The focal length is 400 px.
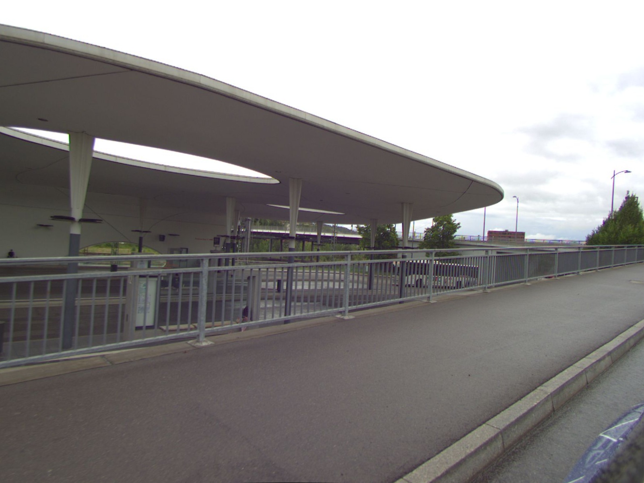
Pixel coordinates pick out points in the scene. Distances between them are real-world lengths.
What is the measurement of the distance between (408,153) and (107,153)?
49.9 feet

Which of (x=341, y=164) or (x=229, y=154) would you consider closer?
(x=229, y=154)

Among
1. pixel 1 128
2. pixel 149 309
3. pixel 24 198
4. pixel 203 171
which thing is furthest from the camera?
pixel 24 198

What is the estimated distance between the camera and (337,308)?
26421mm

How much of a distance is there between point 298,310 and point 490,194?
13.0 metres

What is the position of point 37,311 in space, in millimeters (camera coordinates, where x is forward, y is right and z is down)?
(17312, -12955, 3078)

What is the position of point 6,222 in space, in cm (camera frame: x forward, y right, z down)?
(3481, -2917, -170)

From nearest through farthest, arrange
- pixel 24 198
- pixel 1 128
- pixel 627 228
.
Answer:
pixel 1 128, pixel 627 228, pixel 24 198

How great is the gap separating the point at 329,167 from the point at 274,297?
45.9 ft

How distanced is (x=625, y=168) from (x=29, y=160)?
54.5 metres

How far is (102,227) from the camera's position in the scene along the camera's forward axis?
40.6 m

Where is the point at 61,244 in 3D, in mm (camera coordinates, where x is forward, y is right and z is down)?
(38113, -26048, 243)

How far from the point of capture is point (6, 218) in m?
34.8

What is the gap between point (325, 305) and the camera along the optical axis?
27.0 meters

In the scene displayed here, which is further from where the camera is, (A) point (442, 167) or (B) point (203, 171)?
(B) point (203, 171)

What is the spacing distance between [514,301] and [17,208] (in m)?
42.3

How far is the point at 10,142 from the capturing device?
16.6 metres

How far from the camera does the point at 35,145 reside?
17.3 metres

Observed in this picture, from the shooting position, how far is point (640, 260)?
22076 mm

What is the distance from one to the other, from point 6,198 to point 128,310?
31.3 metres

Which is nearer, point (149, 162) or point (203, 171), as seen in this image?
point (149, 162)

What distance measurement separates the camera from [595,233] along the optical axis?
27.3 metres

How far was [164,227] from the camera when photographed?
4524cm
